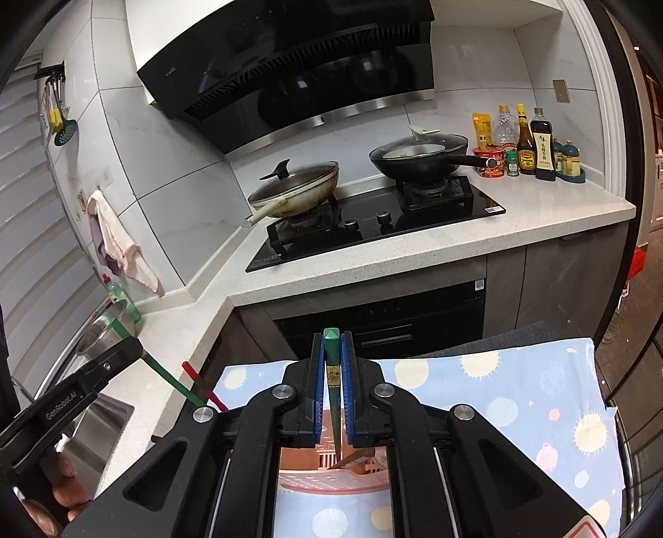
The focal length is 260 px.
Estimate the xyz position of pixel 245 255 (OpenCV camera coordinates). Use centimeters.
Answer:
(-31.0, -7.9, 86.8)

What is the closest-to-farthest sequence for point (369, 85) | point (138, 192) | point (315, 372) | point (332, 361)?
point (315, 372)
point (332, 361)
point (138, 192)
point (369, 85)

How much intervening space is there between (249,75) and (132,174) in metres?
0.463

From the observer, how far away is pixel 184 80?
51.3cm

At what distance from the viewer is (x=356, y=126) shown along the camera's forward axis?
2.946 ft

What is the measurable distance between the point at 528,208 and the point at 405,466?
744 millimetres

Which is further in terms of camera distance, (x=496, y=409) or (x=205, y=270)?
(x=205, y=270)

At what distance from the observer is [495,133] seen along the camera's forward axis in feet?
2.563

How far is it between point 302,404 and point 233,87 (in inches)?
36.30

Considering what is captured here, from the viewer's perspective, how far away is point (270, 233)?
81.7 cm

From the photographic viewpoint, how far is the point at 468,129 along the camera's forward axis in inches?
32.57

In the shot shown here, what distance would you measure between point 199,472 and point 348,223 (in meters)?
0.683

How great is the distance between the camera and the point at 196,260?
0.748 metres

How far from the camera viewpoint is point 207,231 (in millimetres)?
823

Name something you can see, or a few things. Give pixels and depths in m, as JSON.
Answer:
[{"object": "sun-print cloth", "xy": [518, 397], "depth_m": 0.263}]

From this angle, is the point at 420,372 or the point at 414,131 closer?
the point at 420,372

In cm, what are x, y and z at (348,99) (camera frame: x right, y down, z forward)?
(5.5, -64.9, 76.8)

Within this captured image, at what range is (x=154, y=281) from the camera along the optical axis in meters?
0.667
